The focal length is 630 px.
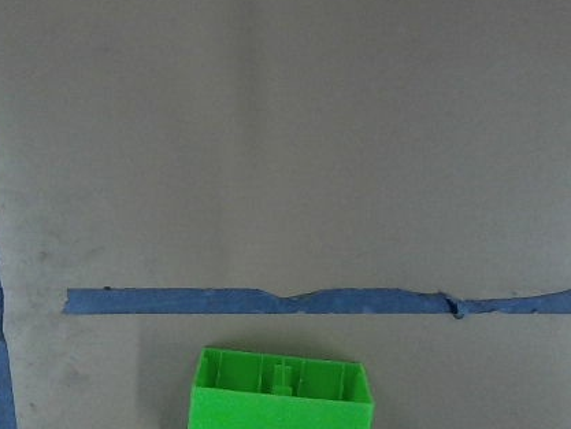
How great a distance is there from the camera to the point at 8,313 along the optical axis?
240mm

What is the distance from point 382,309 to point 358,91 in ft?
0.270

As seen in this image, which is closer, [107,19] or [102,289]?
[107,19]

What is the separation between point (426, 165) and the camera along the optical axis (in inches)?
9.04

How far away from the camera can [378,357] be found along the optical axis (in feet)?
0.804

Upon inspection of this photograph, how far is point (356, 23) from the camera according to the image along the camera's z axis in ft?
0.719

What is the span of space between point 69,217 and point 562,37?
186mm

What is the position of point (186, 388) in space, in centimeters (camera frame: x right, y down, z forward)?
(-3.9, 6.8, 24.7)

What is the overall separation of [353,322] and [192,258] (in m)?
0.066

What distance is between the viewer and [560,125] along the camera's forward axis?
227 mm

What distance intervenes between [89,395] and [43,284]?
0.157 feet

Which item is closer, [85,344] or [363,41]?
[363,41]

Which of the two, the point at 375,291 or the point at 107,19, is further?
the point at 375,291

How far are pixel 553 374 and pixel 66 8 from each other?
226 millimetres

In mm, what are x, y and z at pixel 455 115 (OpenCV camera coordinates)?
(61, -35, 226)

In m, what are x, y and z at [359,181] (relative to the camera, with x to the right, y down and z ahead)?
(0.027, -0.012, 0.231)

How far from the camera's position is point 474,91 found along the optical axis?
22.4 centimetres

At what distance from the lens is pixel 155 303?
0.785 ft

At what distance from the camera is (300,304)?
9.45 inches

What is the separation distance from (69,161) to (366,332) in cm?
12.7

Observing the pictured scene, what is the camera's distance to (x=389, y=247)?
23.6cm
